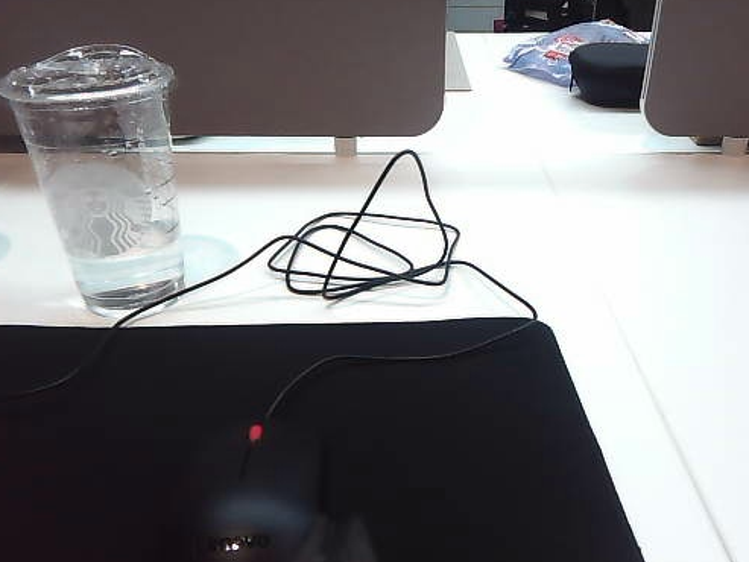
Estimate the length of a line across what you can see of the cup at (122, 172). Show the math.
True size ~ 15.9 cm
Endpoints: (71, 49), (171, 290)
Apparent size = sqrt((171 - 71)**2 + (290 - 49)**2) = 261 px
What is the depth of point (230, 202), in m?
0.616
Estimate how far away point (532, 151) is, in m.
0.743
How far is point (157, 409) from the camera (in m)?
0.356
